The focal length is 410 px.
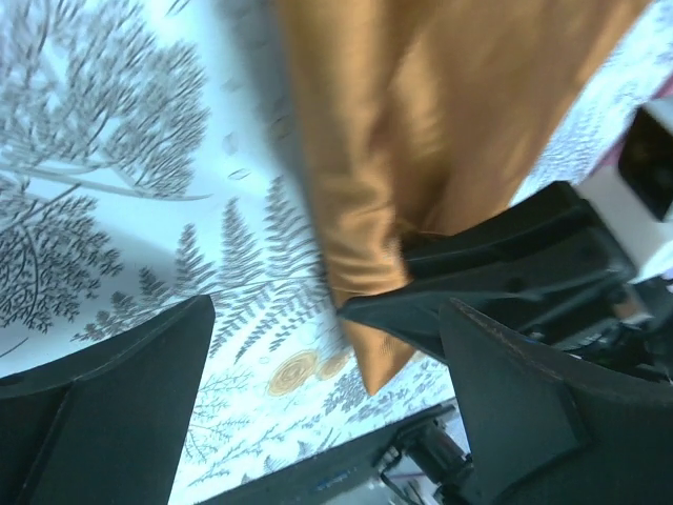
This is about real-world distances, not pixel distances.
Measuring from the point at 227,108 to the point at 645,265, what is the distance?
187 millimetres

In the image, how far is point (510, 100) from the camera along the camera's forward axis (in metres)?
0.224

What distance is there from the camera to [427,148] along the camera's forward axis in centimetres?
20.1

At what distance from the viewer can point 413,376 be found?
424 mm

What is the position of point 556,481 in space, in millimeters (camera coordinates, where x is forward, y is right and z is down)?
(74, 42, 41)

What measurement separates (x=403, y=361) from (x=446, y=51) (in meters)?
0.182

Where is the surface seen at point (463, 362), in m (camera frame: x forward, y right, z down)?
(0.124, 0.041, 0.032)

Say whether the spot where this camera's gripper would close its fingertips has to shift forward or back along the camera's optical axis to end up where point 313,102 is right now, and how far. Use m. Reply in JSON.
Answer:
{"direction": "back", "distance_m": 0.027}

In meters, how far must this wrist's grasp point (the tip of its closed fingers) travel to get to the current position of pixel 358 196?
0.041

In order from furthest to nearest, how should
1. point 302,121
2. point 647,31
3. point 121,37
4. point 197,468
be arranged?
point 647,31, point 197,468, point 302,121, point 121,37

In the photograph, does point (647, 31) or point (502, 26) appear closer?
point (502, 26)

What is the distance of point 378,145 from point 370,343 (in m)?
0.122

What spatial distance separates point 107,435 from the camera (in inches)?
3.17

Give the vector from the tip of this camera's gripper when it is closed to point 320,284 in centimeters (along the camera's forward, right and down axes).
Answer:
(6.6, -0.3, -0.3)

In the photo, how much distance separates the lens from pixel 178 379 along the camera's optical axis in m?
0.117

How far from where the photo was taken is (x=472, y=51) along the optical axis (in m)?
0.181

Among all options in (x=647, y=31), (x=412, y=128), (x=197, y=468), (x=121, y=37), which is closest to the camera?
(x=121, y=37)

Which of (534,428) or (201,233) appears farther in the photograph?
(201,233)

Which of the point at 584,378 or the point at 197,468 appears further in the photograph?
the point at 197,468

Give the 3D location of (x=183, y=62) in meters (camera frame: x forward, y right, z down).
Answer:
(0.111, -0.039, -0.052)

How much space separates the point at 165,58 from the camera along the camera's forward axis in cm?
10.7

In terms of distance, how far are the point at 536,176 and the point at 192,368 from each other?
30.0 centimetres

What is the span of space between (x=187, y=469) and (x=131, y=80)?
219 mm

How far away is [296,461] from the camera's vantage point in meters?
0.347

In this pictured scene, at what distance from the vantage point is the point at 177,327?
0.384ft

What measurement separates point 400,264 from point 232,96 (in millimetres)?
101

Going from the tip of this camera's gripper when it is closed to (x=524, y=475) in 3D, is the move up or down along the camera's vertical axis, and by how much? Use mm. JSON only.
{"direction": "down", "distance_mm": 28}
